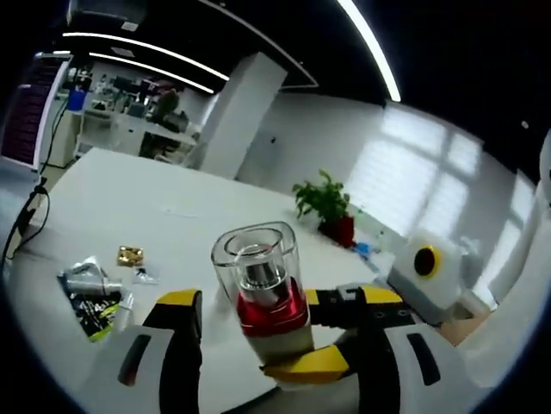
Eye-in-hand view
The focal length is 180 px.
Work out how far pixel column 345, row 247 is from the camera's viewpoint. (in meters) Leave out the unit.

1.11

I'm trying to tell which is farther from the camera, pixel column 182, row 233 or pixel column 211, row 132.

pixel column 211, row 132

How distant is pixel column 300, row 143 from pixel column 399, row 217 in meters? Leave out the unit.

2.13

